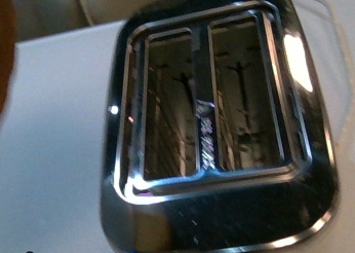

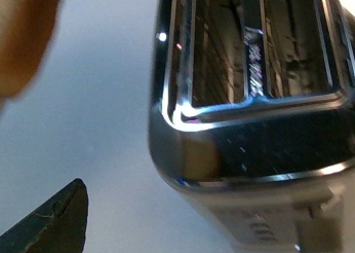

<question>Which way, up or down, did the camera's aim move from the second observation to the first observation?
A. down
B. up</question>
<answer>B.</answer>
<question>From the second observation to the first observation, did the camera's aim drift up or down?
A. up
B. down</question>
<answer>A.</answer>
